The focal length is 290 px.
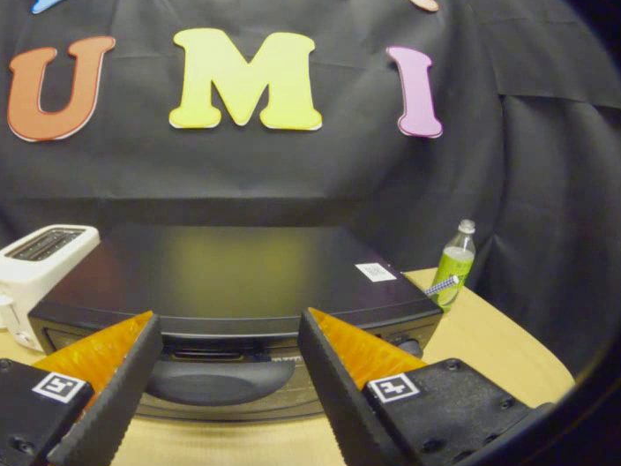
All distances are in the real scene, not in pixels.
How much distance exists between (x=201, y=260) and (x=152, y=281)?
59 mm

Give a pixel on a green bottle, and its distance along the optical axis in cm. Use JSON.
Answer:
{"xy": [453, 263], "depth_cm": 44.7}

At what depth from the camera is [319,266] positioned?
280 millimetres

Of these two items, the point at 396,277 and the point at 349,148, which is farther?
the point at 349,148

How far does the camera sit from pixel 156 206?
1.795 ft

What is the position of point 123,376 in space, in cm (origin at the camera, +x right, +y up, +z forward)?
(-6.1, -6.2, 7.6)

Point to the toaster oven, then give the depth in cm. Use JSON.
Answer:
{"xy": [234, 281], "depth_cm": 23.2}

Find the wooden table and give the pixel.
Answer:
[481,342]

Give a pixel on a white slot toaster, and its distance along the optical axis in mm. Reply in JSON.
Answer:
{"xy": [35, 272], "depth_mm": 216}

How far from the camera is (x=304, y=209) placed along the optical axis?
66.3 cm

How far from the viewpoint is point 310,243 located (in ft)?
1.109

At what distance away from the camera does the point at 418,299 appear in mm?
233

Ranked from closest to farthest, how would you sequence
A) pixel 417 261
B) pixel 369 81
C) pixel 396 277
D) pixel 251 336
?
pixel 251 336 → pixel 396 277 → pixel 369 81 → pixel 417 261

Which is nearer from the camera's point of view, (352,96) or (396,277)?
(396,277)

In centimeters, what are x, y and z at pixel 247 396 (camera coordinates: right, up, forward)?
(-2.9, -11.1, 14.2)

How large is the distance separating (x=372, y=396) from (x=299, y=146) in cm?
62.7

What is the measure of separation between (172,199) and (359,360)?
1.854ft

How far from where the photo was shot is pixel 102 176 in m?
0.494

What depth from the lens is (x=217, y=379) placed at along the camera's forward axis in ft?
0.464

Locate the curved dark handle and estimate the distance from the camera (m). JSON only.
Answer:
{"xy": [207, 382], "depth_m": 0.138}

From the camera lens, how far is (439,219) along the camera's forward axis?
0.836m

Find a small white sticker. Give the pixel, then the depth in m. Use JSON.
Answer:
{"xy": [375, 272], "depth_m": 0.278}

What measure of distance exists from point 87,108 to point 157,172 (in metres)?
0.254
